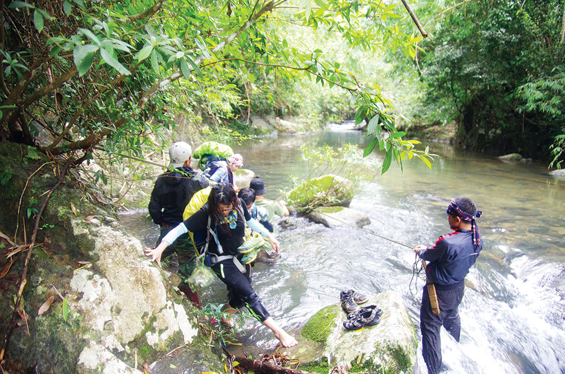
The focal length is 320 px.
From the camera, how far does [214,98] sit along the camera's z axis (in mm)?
4891

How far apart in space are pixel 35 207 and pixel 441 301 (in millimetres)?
3605

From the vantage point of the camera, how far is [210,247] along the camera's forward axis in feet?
10.1

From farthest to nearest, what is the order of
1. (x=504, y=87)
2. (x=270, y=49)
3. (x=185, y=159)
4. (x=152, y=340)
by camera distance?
(x=504, y=87), (x=185, y=159), (x=270, y=49), (x=152, y=340)

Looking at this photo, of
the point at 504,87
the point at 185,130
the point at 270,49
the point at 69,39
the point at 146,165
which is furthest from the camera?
the point at 504,87

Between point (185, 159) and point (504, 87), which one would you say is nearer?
point (185, 159)

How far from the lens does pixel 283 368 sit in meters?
2.50

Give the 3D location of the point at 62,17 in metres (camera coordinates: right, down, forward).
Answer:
(-1.59, -1.23, 2.29)

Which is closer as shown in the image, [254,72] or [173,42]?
[173,42]

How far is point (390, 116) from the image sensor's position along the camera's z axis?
1828 millimetres

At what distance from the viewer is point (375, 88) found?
6.78 feet

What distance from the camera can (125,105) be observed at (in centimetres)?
281

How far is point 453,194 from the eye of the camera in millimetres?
9852

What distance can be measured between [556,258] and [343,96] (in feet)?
39.9

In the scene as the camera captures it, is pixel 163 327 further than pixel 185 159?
No

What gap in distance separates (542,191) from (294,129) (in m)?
21.7

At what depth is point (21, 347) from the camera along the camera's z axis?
6.57 ft

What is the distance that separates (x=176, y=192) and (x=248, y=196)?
0.83m

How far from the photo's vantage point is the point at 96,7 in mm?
1950

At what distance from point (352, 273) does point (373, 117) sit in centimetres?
393

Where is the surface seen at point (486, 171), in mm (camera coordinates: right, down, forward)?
(8358, -638, 12953)

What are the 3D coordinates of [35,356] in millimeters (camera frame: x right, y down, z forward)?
(-1544, 1063, 1977)

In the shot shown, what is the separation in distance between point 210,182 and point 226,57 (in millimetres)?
1431
